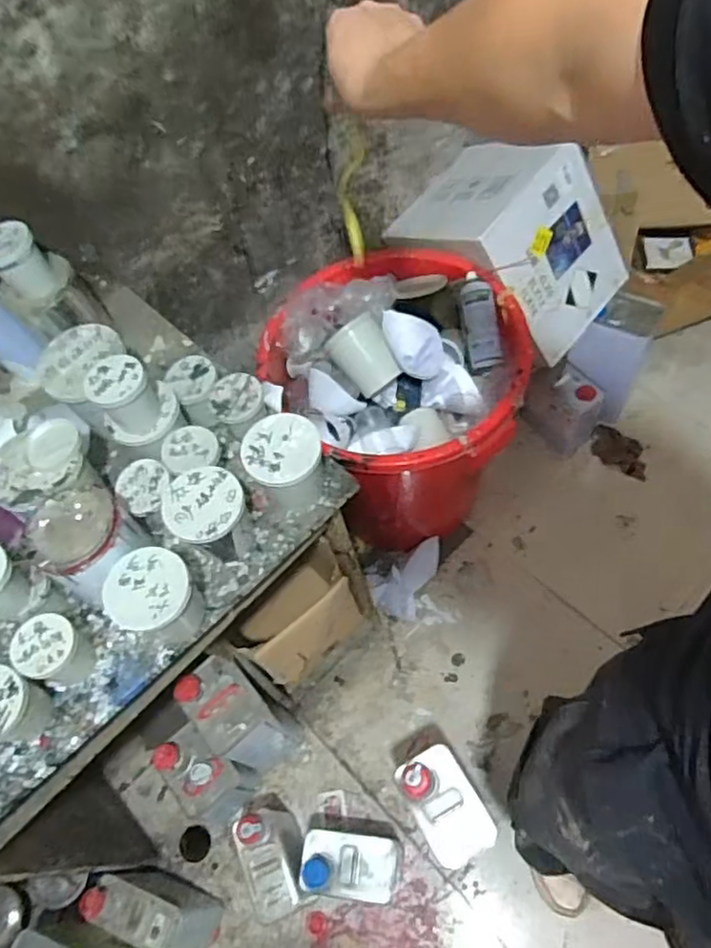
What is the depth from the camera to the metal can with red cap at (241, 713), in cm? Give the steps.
Edges: (195, 668), (272, 767)
True span across the view ≈ 24.8 cm
Apparent span = √((272 - 195)² + (767 - 668)²) = 125 px
Focal length ≈ 630 px
Distance from the camera = focal length · true span / apparent span = 630 · 24.8 / 125 = 125.0 cm
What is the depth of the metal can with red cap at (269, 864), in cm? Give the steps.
Edges: (257, 807), (291, 915)
True span across the view ≈ 21.1 cm
Apparent span = √((291 - 257)² + (915 - 807)²) = 113 px
Distance from the camera = focal length · true span / apparent span = 630 · 21.1 / 113 = 117.6 cm
